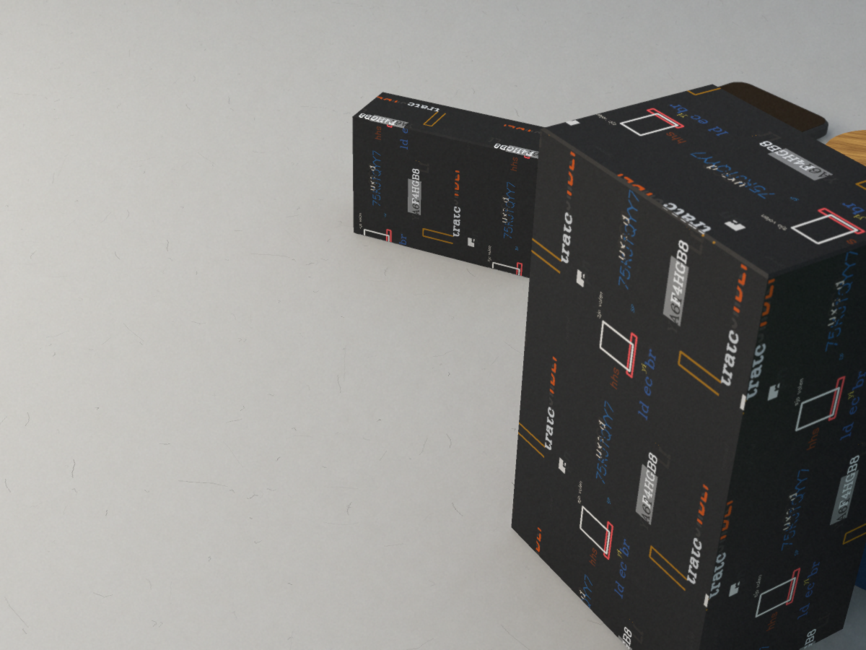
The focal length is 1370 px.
[INFO] depth to the box located at (696, 374) (centimetres): 37.3
[INFO] far object the point at (734, 552) vs the point at (582, 551): point at (582, 551)
[INFO] the point at (757, 508) depth estimate (centimetres): 38.8
[INFO] viewer distance to the point at (26, 389) (centimetres): 55.5
[INFO] deeper object, the point at (442, 227) vs the point at (811, 374): point at (442, 227)
[INFO] depth at the point at (772, 574) (centimetres): 41.1
